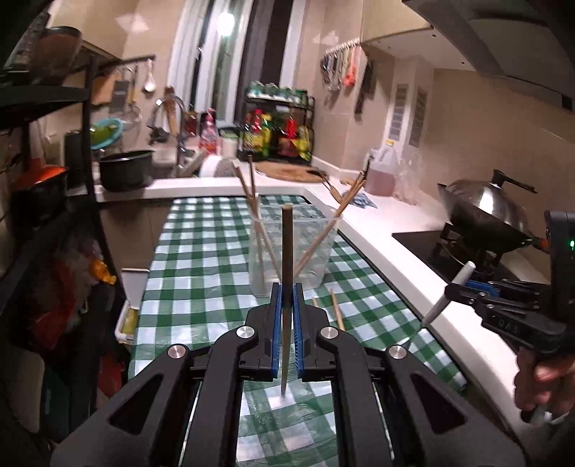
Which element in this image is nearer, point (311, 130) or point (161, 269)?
point (161, 269)

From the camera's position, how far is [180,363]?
0.176 ft

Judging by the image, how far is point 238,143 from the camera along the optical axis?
114.8 cm

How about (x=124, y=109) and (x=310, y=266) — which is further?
(x=124, y=109)

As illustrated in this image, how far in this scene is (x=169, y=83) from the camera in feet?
3.068

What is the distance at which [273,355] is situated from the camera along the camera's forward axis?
0.212 feet

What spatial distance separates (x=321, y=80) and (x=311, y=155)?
466 millimetres

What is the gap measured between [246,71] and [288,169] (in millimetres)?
748

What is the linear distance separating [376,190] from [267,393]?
87.0cm

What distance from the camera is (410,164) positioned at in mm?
774

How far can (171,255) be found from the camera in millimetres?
441

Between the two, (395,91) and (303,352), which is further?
(395,91)

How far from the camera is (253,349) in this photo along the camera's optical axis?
0.068 meters

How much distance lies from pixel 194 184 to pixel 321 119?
78.2 centimetres

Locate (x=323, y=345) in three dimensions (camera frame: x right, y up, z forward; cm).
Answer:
(1.2, -3.8, 6.9)

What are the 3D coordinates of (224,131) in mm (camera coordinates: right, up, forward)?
(-374, 600, 1167)

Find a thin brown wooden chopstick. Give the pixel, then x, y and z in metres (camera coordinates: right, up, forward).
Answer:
(286, 251), at (-0.001, -0.010, 0.118)

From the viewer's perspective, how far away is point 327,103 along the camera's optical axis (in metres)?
1.020
